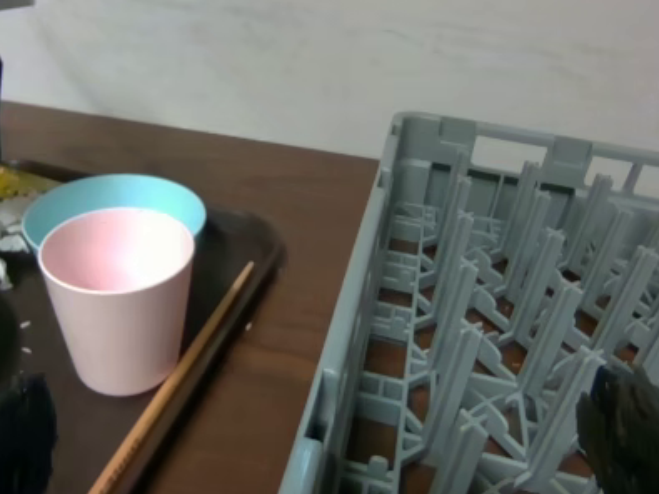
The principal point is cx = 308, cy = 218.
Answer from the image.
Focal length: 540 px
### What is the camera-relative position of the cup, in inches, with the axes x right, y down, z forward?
[-4.2, 0.7, 12.0]

